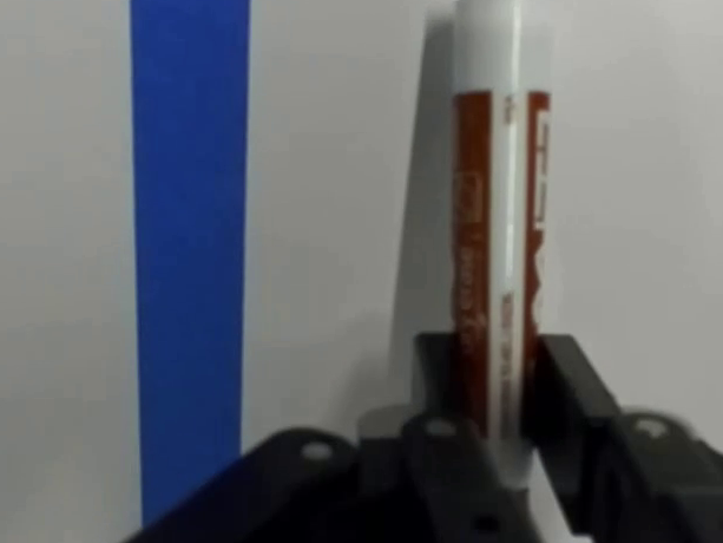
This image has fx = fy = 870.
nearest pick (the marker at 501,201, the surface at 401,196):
The marker at 501,201.
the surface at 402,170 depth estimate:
7 inches.
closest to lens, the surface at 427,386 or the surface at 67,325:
The surface at 427,386.
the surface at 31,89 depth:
7 inches.
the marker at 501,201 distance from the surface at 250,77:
2 inches.
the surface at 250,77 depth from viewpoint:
7 inches.
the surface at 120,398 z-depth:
8 inches.
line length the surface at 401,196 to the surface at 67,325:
3 inches.
